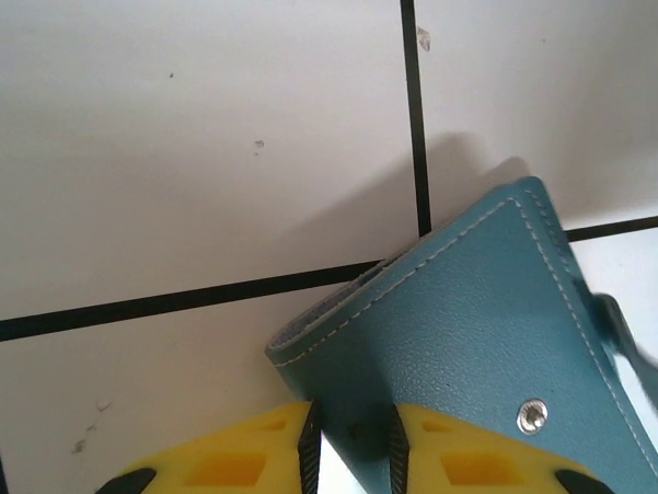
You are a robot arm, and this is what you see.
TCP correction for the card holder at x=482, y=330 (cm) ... right 3 / up 2
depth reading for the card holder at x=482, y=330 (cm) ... 10
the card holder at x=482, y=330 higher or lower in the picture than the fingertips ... higher
